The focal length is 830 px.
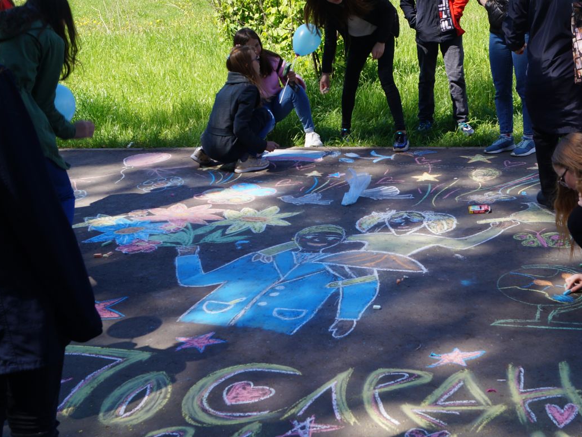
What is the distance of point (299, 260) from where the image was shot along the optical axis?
465 cm

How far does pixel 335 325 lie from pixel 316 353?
268 mm

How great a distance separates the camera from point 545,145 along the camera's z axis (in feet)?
16.0

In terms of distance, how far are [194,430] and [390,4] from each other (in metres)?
4.62

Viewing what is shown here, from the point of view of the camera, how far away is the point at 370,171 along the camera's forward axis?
6190 millimetres

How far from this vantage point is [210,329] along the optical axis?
392 centimetres

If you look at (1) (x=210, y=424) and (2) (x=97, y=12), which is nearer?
(1) (x=210, y=424)

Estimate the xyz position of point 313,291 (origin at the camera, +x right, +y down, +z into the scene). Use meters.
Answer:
(0.11, 0.38, 4.23)

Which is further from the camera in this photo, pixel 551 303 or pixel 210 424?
pixel 551 303

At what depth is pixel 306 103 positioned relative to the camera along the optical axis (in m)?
7.12

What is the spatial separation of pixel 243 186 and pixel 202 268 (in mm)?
1558

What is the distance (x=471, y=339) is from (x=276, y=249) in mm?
1551

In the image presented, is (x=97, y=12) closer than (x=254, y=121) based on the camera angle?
No

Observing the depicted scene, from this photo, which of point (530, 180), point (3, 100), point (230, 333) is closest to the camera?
point (3, 100)

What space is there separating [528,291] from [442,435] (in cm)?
132

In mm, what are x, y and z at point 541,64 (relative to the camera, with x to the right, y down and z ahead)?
(1426, -877, 4641)

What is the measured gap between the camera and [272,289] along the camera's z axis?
169 inches

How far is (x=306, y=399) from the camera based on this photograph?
128 inches

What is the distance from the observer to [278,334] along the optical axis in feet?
12.5

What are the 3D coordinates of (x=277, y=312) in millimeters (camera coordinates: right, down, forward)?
(-65, 458, 4038)

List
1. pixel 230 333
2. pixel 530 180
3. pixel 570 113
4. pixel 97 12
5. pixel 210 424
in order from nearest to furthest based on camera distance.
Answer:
pixel 210 424 → pixel 230 333 → pixel 570 113 → pixel 530 180 → pixel 97 12

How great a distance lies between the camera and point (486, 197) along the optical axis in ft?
17.8

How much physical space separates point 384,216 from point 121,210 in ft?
6.05
